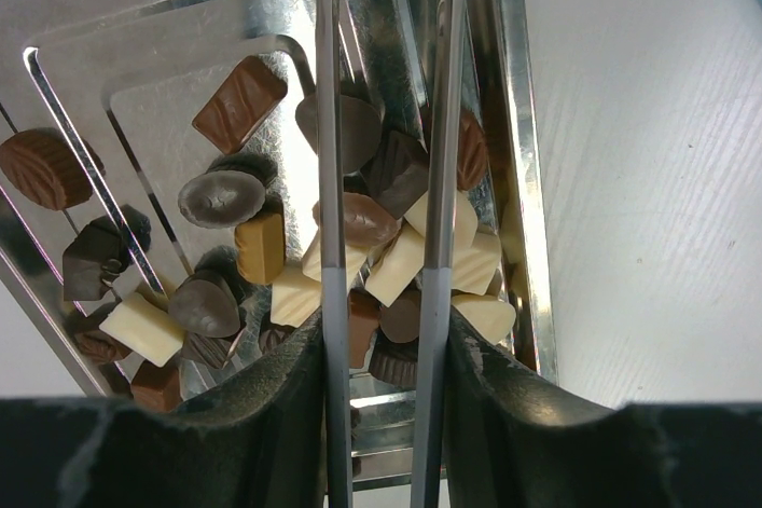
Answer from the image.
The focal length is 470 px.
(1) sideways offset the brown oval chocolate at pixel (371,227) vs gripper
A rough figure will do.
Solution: left 7 mm
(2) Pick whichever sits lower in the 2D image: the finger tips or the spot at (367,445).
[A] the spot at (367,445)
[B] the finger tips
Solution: [A] the spot at (367,445)
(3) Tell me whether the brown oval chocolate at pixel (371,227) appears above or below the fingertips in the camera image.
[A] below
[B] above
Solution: [B] above
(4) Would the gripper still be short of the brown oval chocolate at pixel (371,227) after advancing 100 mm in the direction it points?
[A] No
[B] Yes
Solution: [A] No
